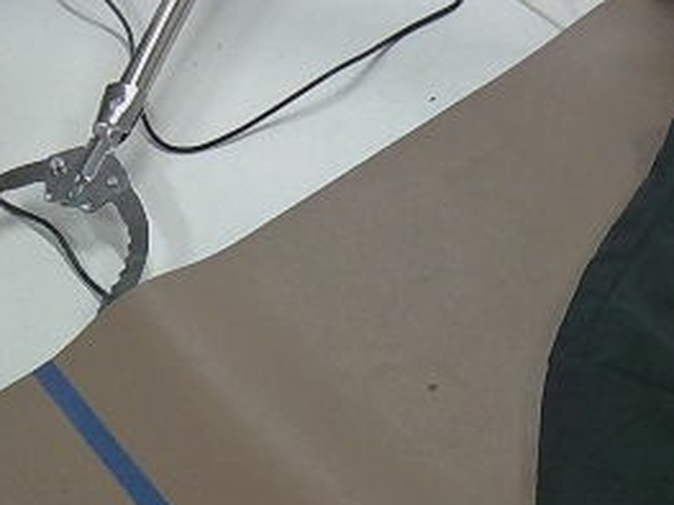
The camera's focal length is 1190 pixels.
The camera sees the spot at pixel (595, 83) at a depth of 59.8 cm.
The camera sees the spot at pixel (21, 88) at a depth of 77.0 cm.
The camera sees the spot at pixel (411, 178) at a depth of 56.5 cm.
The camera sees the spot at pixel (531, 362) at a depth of 50.0 cm.
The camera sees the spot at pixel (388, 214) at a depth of 55.2 cm.
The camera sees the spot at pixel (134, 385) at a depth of 49.4 cm.
